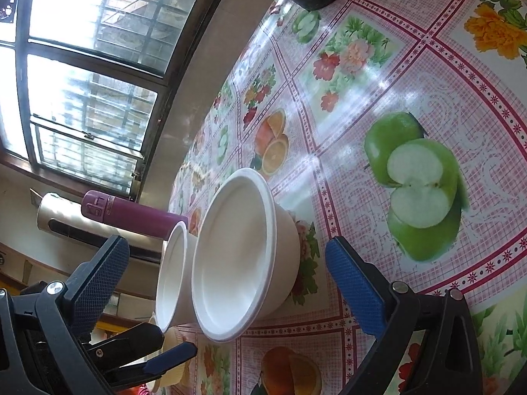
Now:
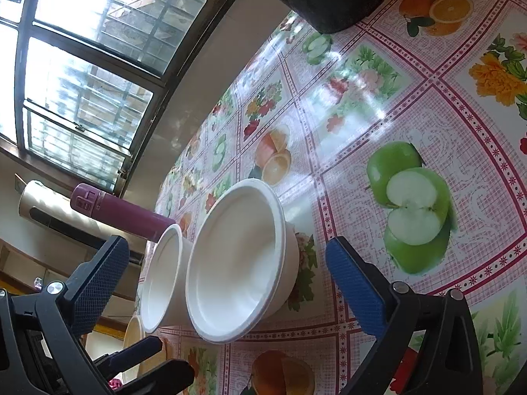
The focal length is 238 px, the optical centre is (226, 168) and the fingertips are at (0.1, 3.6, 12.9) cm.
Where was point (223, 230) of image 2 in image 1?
[224, 224]
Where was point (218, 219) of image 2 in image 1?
[218, 213]
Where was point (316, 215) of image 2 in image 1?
[315, 201]
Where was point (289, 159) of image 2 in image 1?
[287, 143]
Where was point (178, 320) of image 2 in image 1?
[189, 318]
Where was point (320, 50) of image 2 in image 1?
[309, 28]
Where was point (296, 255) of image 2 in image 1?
[296, 246]
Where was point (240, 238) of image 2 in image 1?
[241, 231]
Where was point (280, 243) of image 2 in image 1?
[269, 235]
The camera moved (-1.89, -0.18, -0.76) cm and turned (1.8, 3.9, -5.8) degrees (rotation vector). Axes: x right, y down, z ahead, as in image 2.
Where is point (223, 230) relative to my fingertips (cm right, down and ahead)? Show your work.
Match in image 1: (224, 224)
Lens distortion: small
With the camera's turn undone = (224, 224) rotated by (-1.8, -3.9, 5.8) degrees = (202, 231)
Shift in x = 202 - 223 = -21 px
Pixels from centre = 202 - 226 = -24 px
Depth = (focal length * move right - pixels from centre * move ahead) / shift = (238 * (-1.89) - (-24) * (-0.76)) / (-21) = (-449.82 - 18.24) / (-21) = -468.06 / (-21) = 22.3 cm
Right of the camera: about -0.3 cm
Down from the camera: about 6.0 cm
Offset = (right, down, depth) - fingertips = (-0.3, 6.0, 22.3) - (0.1, 3.6, 12.9) = (-0.4, 2.4, 9.4) cm
Between the fingers? no
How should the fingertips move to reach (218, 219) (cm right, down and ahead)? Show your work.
Match in image 1: (218, 213)
Lens distortion: small
With the camera's turn undone = (218, 213) rotated by (-1.8, -3.9, 5.8) degrees = (197, 219)
Shift in x = 197 - 218 = -21 px
Pixels from centre = 197 - 226 = -29 px
Depth = (focal length * move right - pixels from centre * move ahead) / shift = (238 * (-1.89) - (-29) * (-0.76)) / (-21) = (-449.82 - 22.04) / (-21) = -471.86 / (-21) = 22.5 cm
Right of the camera = (x - centre x) * depth / focal length = (218 - 226) * 22.5 / 238 = -0.8 cm
Down from the camera = (y - centre y) * depth / focal length = (219 - 168) * 22.5 / 238 = 4.8 cm
Offset = (right, down, depth) - fingertips = (-0.8, 4.8, 22.5) - (0.1, 3.6, 12.9) = (-0.9, 1.2, 9.6) cm
Between the fingers? no
